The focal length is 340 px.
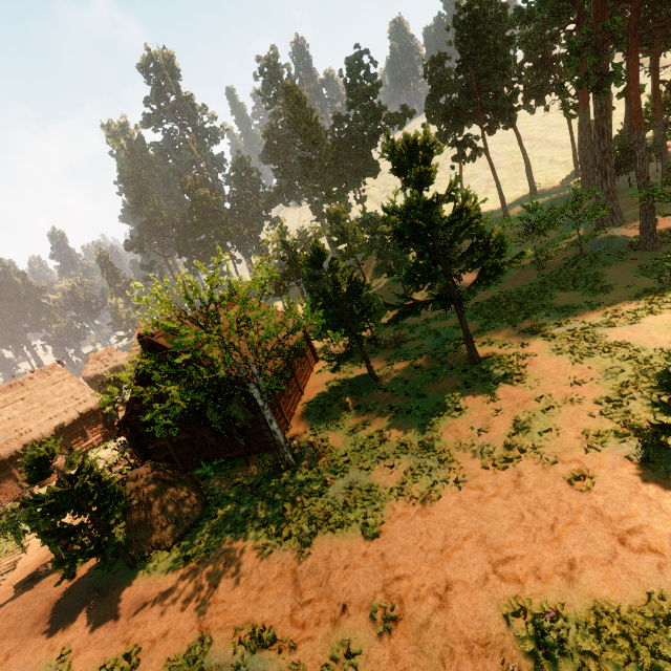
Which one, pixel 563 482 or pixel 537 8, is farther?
pixel 537 8

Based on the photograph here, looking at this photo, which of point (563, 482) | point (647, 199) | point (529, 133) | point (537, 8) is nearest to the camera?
point (563, 482)

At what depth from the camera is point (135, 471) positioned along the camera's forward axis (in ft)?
47.9

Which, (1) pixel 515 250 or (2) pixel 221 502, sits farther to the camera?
(1) pixel 515 250

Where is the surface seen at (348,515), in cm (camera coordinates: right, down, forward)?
(47, 649, 1210)

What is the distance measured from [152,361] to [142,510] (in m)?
6.30

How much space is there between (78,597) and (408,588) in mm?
12858

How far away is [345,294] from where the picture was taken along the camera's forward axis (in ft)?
62.7

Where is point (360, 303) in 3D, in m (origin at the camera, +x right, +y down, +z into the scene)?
(1.90, -2.47, 25.89)

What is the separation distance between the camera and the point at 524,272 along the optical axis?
2848cm

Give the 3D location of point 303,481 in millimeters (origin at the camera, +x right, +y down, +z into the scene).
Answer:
(-1407, 6437, 14766)

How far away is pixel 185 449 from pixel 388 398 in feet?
38.1

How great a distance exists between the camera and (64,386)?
3000 centimetres

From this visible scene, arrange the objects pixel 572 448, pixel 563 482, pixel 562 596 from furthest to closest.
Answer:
pixel 572 448
pixel 563 482
pixel 562 596

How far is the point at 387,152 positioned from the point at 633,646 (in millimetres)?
16865

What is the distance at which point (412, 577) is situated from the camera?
9.28m

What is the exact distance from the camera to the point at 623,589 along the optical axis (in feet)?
23.7

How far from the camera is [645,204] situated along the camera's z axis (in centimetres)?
2200

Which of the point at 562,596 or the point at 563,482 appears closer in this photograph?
the point at 562,596

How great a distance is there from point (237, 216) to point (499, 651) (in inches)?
2988

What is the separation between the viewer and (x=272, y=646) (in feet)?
29.7

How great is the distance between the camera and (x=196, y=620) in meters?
10.7

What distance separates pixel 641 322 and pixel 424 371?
996cm
